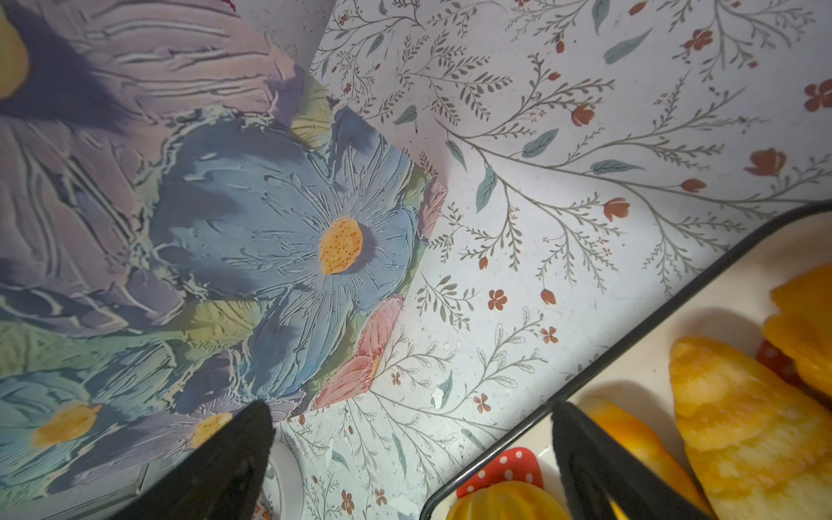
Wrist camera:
The lateral correction needed for the bag seen at x=225, y=216 is to the left.
To point right at the bag seen at x=225, y=216, the image-frame shift for the gripper is up.
Measured from the camera, the bag seen at x=225, y=216 is 5.0 inches away.
